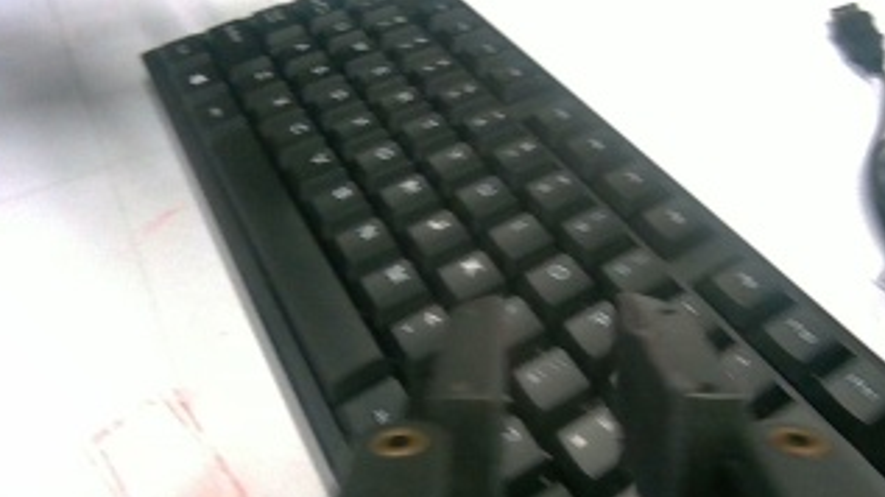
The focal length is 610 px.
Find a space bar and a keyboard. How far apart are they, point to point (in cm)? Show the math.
Space bar: at (341, 353), depth ≈ 15.4 cm
Keyboard: at (420, 180), depth ≈ 18.7 cm
Offset in the image plane ≈ 5.3 cm
Depth offset = 18.7 − 15.4 = 3.3 cm
Total distance = √(offset in the image plane² + depth offset²) = √(5.3² + 3.3²) = 6.2 cm
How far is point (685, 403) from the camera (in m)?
0.073
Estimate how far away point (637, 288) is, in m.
0.160
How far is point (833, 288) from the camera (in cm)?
18.9
